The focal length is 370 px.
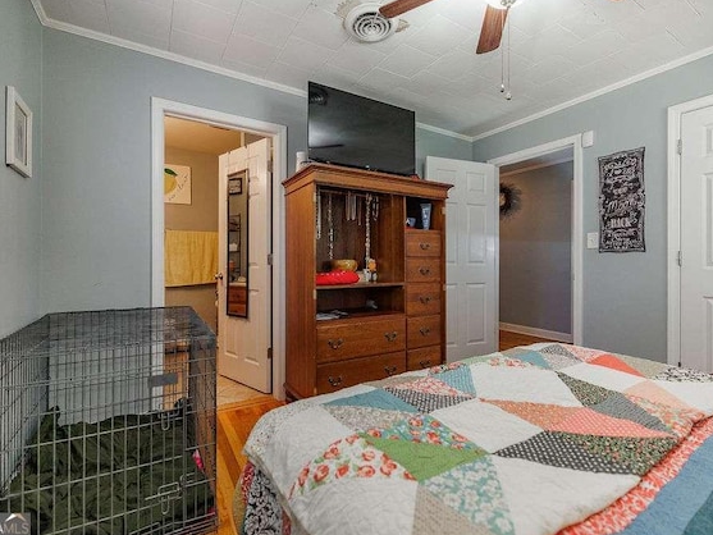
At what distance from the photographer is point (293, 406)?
42.9 inches

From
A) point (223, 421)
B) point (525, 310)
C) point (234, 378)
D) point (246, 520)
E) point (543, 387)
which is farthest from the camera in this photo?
point (525, 310)

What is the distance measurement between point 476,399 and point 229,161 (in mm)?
3111

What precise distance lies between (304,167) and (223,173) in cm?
139

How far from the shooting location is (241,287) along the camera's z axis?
3246mm

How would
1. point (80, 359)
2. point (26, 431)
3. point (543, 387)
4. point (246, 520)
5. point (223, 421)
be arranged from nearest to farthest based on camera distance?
point (246, 520), point (543, 387), point (26, 431), point (80, 359), point (223, 421)

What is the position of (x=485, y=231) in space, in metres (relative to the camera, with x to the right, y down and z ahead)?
(1.32, -0.37, 3.76)

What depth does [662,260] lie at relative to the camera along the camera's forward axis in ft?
8.72

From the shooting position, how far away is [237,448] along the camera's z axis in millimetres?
2191

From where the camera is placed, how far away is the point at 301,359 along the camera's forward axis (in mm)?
2556

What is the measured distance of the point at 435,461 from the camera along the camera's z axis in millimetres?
752

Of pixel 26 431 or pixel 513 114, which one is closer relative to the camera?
pixel 26 431

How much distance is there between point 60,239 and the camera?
7.26ft

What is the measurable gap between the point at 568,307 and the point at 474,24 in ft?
13.1

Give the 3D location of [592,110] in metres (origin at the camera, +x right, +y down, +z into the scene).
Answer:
(1.95, -1.30, 3.04)

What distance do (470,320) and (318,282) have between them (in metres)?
1.80

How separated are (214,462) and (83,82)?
7.65ft

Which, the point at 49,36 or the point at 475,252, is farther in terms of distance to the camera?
the point at 475,252

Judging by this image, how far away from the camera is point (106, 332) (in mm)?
1807

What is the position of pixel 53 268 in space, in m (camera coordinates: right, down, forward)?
(-1.79, 0.00, 2.18)

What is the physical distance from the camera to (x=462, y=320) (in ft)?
11.8

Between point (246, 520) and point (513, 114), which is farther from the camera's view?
point (513, 114)

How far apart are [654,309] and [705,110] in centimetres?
138
